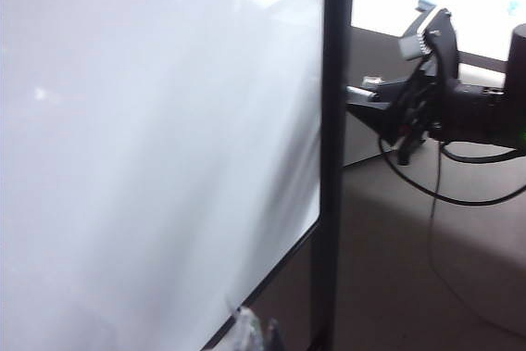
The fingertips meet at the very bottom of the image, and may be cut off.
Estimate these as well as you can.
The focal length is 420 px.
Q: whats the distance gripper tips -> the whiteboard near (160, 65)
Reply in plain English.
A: 218 mm from the fingertips.
